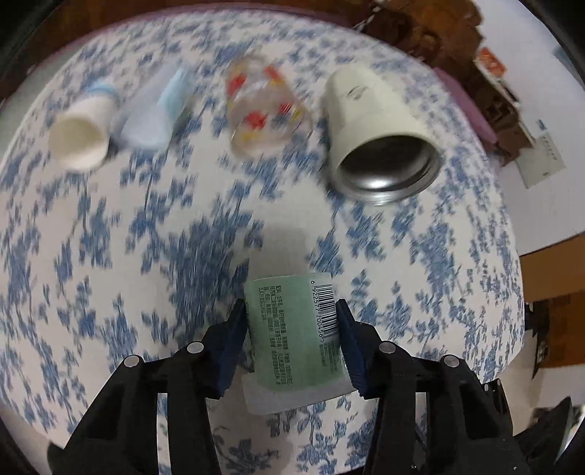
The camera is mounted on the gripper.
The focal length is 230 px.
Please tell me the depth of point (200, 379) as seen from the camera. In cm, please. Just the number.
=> 6.4
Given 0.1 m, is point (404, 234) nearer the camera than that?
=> no
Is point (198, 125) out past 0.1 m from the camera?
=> yes
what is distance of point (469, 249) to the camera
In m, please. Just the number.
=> 0.231
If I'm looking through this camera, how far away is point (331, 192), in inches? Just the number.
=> 7.6
